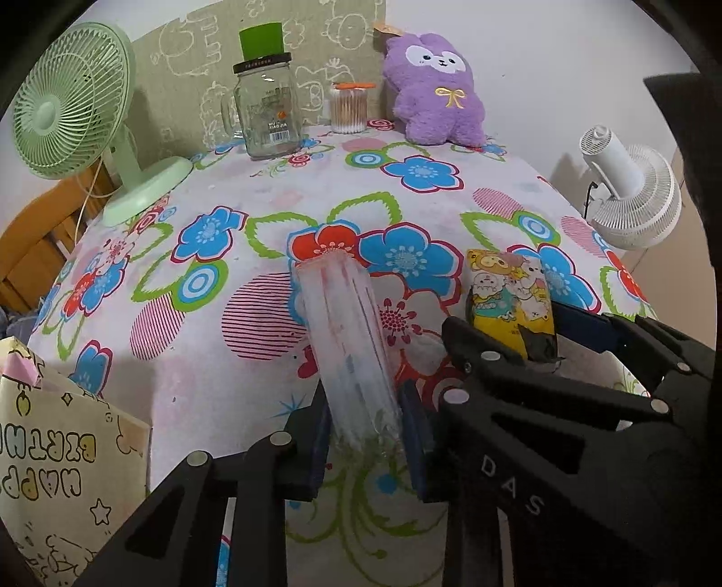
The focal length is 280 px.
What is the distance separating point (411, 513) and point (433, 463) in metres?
0.056

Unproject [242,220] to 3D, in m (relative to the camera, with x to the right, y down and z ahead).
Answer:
(-0.108, -0.085, 0.219)

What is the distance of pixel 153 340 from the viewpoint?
148 millimetres

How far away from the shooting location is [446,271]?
0.570ft

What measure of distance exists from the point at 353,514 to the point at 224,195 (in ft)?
0.992

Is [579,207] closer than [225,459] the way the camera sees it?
No

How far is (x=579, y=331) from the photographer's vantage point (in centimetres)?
11.7

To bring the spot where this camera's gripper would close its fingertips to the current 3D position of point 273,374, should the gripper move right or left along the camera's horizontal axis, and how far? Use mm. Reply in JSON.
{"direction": "left", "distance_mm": 46}

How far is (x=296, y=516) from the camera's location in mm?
95

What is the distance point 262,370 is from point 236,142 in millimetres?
432

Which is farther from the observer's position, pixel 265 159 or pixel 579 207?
pixel 579 207

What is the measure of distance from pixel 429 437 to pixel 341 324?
5.6 cm

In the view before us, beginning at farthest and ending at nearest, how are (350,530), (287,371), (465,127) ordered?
(465,127), (287,371), (350,530)

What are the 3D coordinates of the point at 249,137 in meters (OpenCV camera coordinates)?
(-0.146, -0.226, 0.279)

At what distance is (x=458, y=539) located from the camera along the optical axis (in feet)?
0.137

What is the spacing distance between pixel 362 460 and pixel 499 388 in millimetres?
68

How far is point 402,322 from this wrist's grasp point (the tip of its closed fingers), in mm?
44

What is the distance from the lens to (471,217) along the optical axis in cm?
21.0

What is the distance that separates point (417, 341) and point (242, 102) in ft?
1.083

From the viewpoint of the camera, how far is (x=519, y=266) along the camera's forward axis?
0.143 metres

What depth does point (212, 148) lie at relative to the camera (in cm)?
37.2

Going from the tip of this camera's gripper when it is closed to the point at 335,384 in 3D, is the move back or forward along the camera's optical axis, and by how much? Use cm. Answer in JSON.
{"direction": "back", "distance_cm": 3.0}

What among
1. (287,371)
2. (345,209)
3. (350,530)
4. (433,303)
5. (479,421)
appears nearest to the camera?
(479,421)

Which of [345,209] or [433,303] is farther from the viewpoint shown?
[345,209]

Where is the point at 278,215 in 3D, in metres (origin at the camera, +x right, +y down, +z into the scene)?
(-0.073, -0.086, 0.219)

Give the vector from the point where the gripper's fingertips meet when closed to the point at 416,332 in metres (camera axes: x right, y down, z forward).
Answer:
(0.029, -0.026, 0.018)

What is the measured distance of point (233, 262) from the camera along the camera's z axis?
18.7 cm
